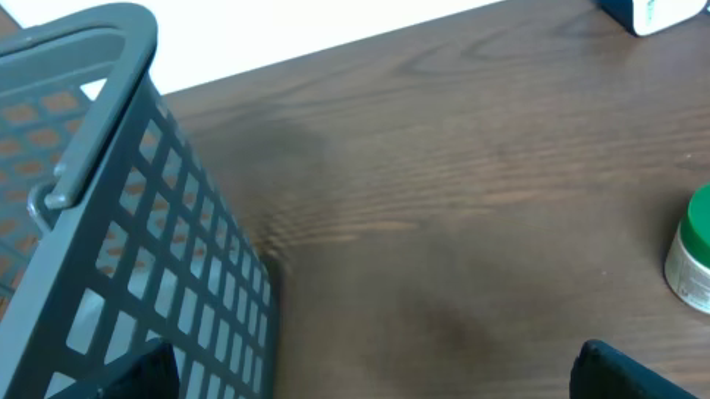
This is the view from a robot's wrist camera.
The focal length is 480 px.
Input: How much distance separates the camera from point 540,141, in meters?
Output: 0.487 m.
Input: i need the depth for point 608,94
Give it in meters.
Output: Roughly 0.497 m from the viewpoint.
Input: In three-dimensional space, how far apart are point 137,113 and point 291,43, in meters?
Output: Roughly 0.510 m in a straight line.
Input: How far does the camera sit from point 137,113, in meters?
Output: It's 0.247 m away.
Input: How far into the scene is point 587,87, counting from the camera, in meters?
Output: Roughly 0.511 m from the viewpoint.
